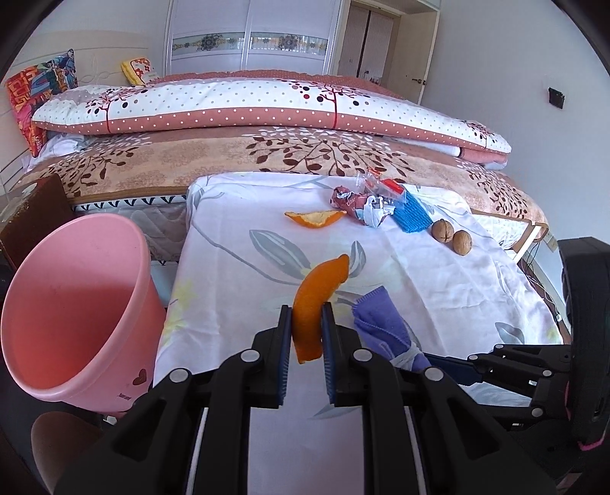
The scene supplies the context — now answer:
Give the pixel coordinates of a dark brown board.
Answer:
(34, 213)

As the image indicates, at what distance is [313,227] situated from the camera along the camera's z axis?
0.284 metres

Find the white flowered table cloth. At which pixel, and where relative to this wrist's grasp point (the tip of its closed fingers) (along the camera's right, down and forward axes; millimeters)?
(244, 278), offset (-57, -9, 84)

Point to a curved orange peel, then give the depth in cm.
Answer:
(317, 301), 11.9 cm

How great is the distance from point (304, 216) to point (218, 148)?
25.5 centimetres

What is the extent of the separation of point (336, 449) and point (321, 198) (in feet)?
0.992

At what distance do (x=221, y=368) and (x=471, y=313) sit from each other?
267 mm

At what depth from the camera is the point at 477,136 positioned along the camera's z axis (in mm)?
600

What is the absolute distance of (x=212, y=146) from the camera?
1.332 feet

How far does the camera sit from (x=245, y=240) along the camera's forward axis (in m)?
0.253

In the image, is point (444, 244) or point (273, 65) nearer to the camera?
point (444, 244)

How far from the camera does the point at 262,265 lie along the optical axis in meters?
0.231

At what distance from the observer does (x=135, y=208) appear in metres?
0.342

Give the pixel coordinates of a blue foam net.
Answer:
(414,211)

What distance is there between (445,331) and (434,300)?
1.53 inches

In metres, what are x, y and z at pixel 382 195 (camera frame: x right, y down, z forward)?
(0.096, -0.069, 0.276)

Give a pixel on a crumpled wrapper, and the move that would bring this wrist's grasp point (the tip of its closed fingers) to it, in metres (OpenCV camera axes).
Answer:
[362, 206], offset (0.069, -0.089, 0.145)

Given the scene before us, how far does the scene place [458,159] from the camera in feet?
2.144

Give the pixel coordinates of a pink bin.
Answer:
(73,297)

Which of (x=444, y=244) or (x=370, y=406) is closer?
(x=370, y=406)

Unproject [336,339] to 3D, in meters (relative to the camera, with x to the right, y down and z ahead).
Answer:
(0.013, 0.036, 0.090)

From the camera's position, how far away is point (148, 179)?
32.5cm

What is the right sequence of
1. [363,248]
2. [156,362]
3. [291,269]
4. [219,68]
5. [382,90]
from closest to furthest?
1. [156,362]
2. [291,269]
3. [363,248]
4. [382,90]
5. [219,68]
